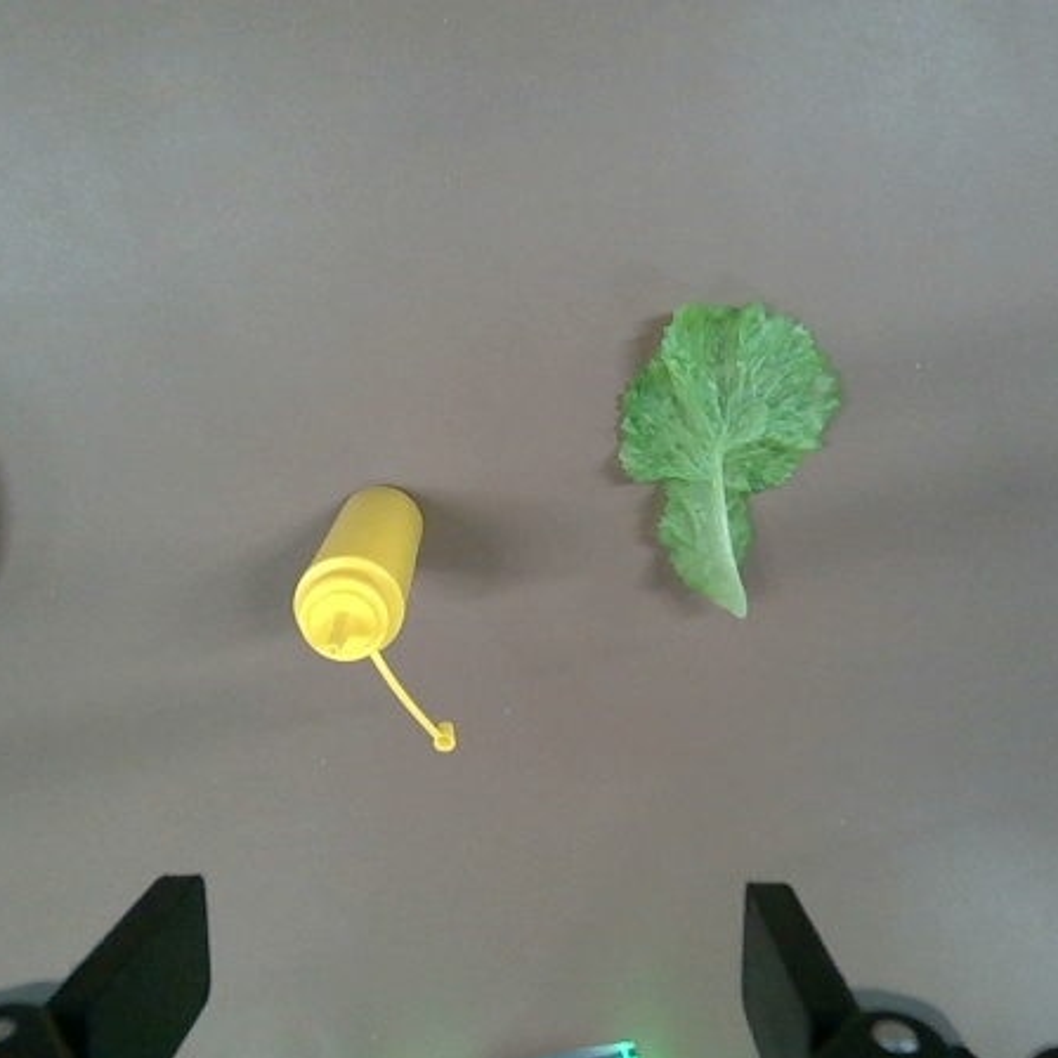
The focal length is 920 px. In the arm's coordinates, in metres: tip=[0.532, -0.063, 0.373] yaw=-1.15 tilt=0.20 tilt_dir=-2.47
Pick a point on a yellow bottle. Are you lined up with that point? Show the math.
Yellow bottle: at (353, 591)
Going straight down, the gripper lands at: (483, 473)
Gap right in the image ≈ -0.055 m
Gap up in the image ≈ -0.018 m
Image right, in the arm's axes = (cos(yaw), sin(yaw)) = (cos(-1.15), sin(-1.15)) = (0.408, -0.913)
Image up, in the arm's axes = (-sin(yaw), cos(yaw)) = (0.913, 0.408)
Move = gap right × image right + gap up × image up = -0.055 × (0.408, -0.913) + (-0.018) × (0.913, 0.408) = (-0.039, 0.043) m
New position = tip + move = (0.532, -0.063) + (-0.039, 0.043) = (0.493, -0.020) m
Length of the move = √((-0.039)² + 0.043²) = 0.058 m
Lined up (within 0.02 m)? 0.058 ≥ 0.02, so no
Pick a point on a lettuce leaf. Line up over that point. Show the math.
Lettuce leaf: at (735, 400)
Going straight down, the gripper lands at: (483, 473)
Gap right in the image ≈ 0.137 m
Gap up in the image ≈ 0.043 m
Image right, in the arm's axes = (cos(yaw), sin(yaw)) = (cos(-1.15), sin(-1.15)) = (0.408, -0.913)
Image up, in the arm's axes = (-sin(yaw), cos(yaw)) = (0.913, 0.408)
Move = gap right × image right + gap up × image up = 0.137 × (0.408, -0.913) + 0.043 × (0.913, 0.408) = (0.095, -0.108) m
New position = tip + move = (0.532, -0.063) + (0.095, -0.108) = (0.627, -0.171) m
Length of the move = √(0.095² + (-0.108)²) = 0.144 m
Lined up already (within 0.02 m)? 0.144 ≥ 0.02, so no
